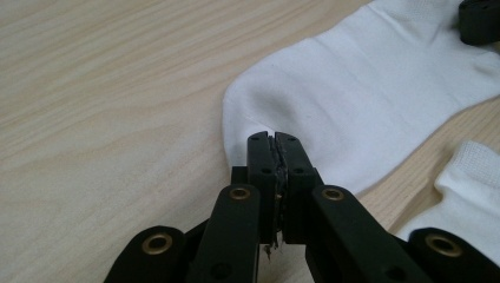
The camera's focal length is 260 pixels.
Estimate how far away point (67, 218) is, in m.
0.100
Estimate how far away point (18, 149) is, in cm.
10.9
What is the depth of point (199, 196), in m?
0.108
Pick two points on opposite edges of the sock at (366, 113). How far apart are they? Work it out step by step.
Actual size ≈ 8.3 cm
Edges: (315, 36), (399, 162)
Size in pixels = √((399 - 315)² + (162 - 36)²) = 151 px
